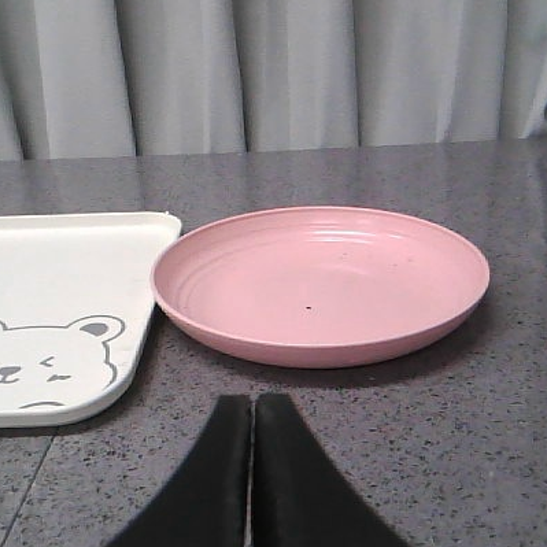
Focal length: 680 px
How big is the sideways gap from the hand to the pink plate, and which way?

About 31 mm right, I think.

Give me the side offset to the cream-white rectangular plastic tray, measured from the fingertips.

Just about 146 mm left.

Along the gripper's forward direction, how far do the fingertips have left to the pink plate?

291 mm more.

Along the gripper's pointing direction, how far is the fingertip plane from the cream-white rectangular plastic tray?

It's 271 mm.

